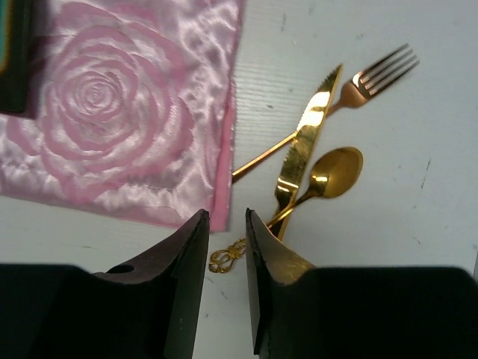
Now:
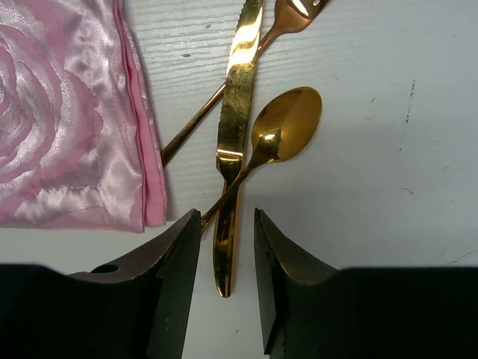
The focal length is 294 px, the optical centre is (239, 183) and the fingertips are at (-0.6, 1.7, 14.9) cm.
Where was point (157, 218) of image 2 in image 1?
[218, 226]
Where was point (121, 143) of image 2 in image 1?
[202, 160]
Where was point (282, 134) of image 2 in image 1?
[329, 178]
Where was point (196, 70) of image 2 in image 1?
[274, 118]
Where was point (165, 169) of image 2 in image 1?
[232, 188]
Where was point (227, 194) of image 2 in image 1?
[277, 218]
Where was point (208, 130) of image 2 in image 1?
[273, 164]
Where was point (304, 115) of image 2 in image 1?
[349, 167]
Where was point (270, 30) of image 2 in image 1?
[336, 103]
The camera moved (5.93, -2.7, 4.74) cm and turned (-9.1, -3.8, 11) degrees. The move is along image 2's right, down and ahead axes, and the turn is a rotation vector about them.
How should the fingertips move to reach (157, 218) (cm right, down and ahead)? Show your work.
Same point in image 1: (218, 226)
Lens distortion: small
Without the rotation = (218, 226) rotated by (9.1, 3.8, -11) degrees = (242, 181)
Parallax in x = 242 - 157 = 85 px
Pixels from centre = 242 - 239 = 3 px
Depth = (focal length * move right - pixels from centre * move ahead) / parallax = (294 * 5.93 - 3 * 4.74) / 85 = (1743.42 - 14.22) / 85 = 1729.2 / 85 = 20.3 cm
Right of the camera = (x - centre x) * depth / focal length = (157 - 239) * 20.3 / 294 = -5.7 cm
Down from the camera = (y - centre y) * depth / focal length = (218 - 183) * 20.3 / 294 = 2.4 cm
Offset = (right, down, depth) - fingertips = (-5.7, 2.4, 20.3) - (-0.6, 1.7, 14.9) = (-5.1, 0.7, 5.4) cm
Between the fingers? no
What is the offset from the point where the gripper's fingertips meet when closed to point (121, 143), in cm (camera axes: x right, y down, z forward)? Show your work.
Same point in image 1: (202, 160)
Lens distortion: small
Without the rotation = (202, 160) rotated by (9.1, 3.8, -11) degrees = (213, 118)
Parallax in x = 213 - 121 = 92 px
Pixels from centre = 213 - 239 = -26 px
Depth = (focal length * move right - pixels from centre * move ahead) / parallax = (294 * 5.93 - (-26) * 4.74) / 92 = (1743.42 - (-123.24)) / 92 = 1866.66 / 92 = 20.3 cm
Right of the camera = (x - centre x) * depth / focal length = (121 - 239) * 20.3 / 294 = -8.1 cm
Down from the camera = (y - centre y) * depth / focal length = (143 - 183) * 20.3 / 294 = -2.8 cm
Offset = (right, down, depth) - fingertips = (-8.1, -2.8, 20.3) - (-0.6, 1.7, 14.9) = (-7.5, -4.5, 5.4) cm
Between the fingers? no
